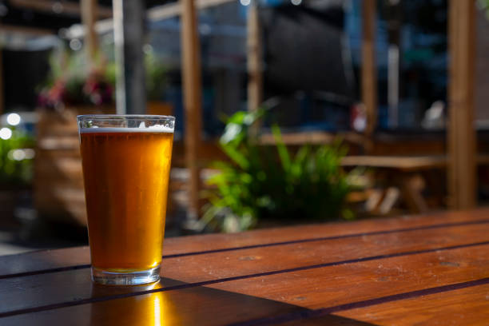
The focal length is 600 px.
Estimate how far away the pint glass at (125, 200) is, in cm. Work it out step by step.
Edges: (125, 115), (125, 286)
Actual span ≈ 19.4 cm
Span in the image = 286 - 115 = 171 px
Depth = focal length * actual span / span in the image = 600 * 19.4 / 171 = 68.1 cm
